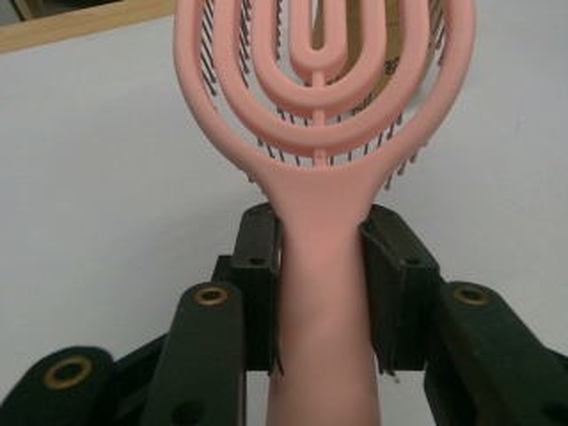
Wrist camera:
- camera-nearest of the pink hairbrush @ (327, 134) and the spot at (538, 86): the pink hairbrush @ (327, 134)
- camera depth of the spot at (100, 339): 17 cm
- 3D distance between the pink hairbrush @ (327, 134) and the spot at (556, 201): 20 cm
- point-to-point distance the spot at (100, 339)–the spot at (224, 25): 15 cm
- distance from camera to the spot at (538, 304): 18 cm
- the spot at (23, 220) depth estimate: 21 cm
